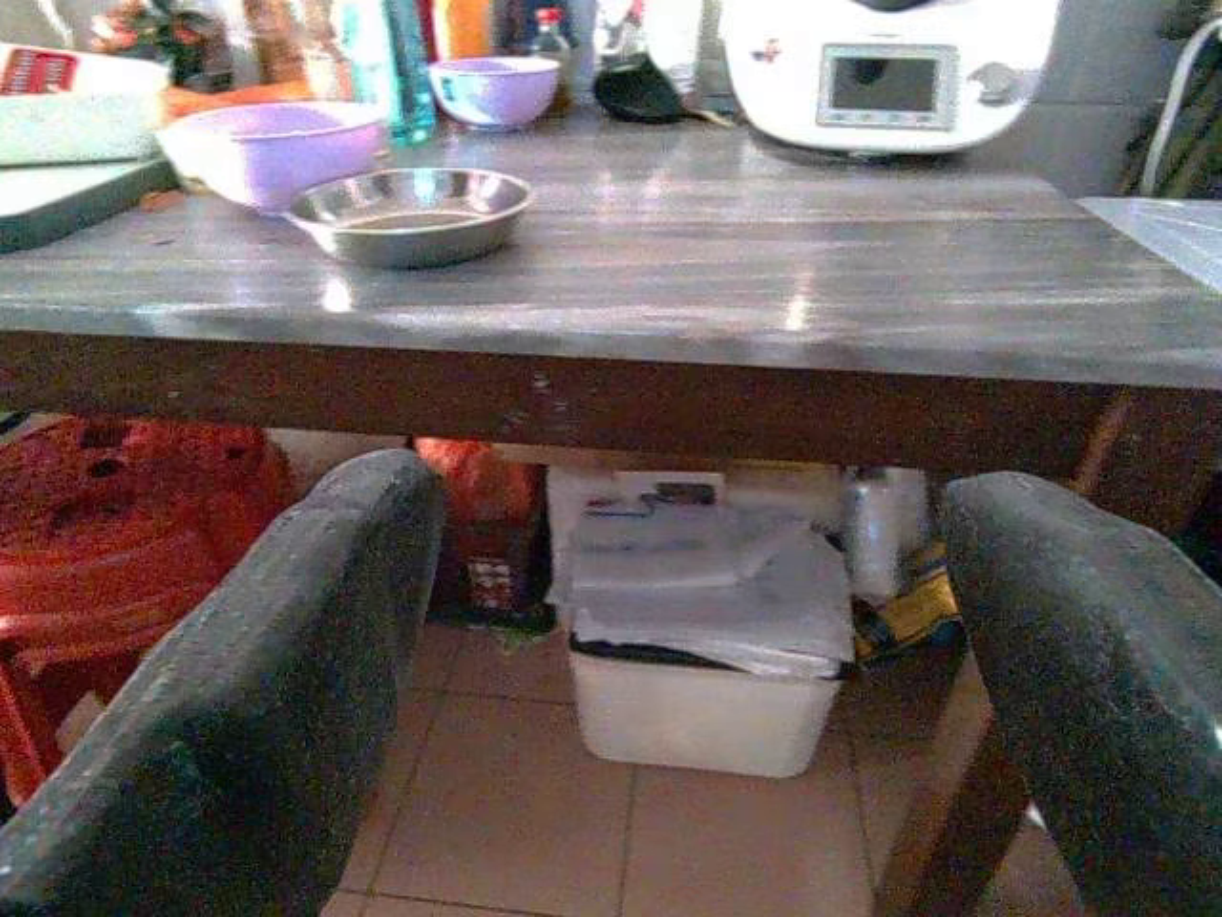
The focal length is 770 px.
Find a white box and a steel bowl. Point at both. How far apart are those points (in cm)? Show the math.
White box: at (642, 711), depth: about 92.5 cm
Steel bowl: at (375, 211), depth: about 53.6 cm
Gap in the image plane: about 52.2 cm
Depth gap = 92.5 - 53.6 = 38.9 cm
Total distance = sqrt(gap in the image plane^2 + depth gap^2) = sqrt(52.2^2 + 38.9^2) = 65.1 cm
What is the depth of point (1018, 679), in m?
0.082
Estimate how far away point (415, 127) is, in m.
0.764
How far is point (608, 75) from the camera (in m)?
0.865
